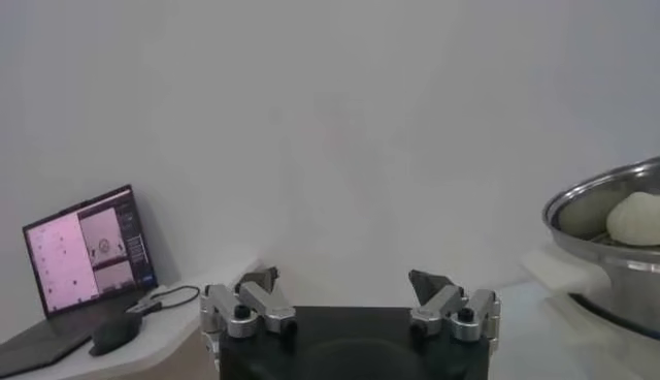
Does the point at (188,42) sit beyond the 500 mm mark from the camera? yes
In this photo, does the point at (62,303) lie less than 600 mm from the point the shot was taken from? no
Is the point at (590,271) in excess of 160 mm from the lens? yes
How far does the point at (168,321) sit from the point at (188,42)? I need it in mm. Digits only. 579
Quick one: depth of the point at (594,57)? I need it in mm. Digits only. 581
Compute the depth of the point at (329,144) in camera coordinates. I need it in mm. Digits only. 708
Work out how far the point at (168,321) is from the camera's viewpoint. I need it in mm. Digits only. 550
